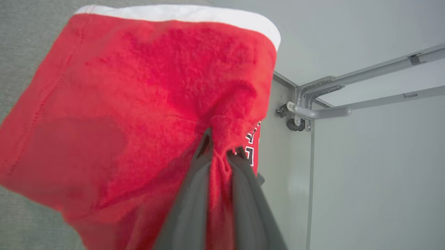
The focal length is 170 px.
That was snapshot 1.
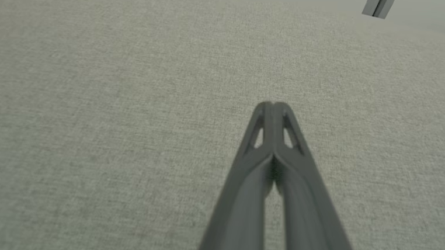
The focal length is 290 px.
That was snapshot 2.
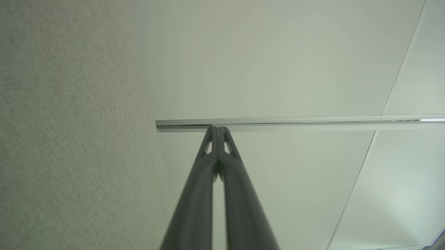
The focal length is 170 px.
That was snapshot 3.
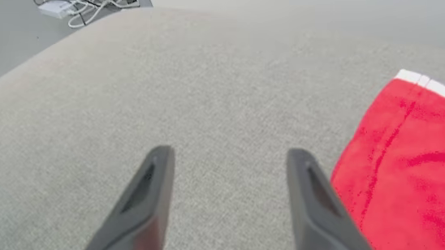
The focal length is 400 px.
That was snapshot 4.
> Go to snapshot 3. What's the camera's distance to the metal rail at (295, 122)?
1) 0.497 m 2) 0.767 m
2
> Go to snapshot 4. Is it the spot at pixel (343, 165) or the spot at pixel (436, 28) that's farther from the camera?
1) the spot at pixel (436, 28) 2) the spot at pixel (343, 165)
1
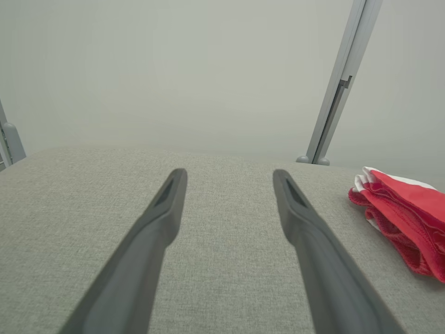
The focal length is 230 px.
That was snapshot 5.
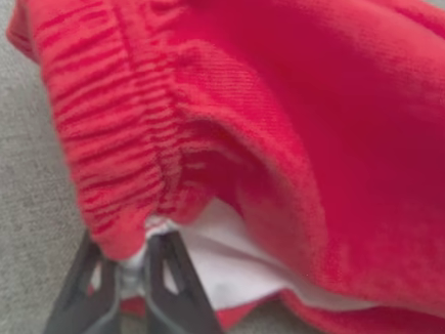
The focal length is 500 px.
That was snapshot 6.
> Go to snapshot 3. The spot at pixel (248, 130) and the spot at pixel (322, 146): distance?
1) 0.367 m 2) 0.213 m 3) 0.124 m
1
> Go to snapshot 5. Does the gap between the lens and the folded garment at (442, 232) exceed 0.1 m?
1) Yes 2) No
1
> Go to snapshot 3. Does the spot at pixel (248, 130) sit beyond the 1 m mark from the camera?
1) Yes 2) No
2
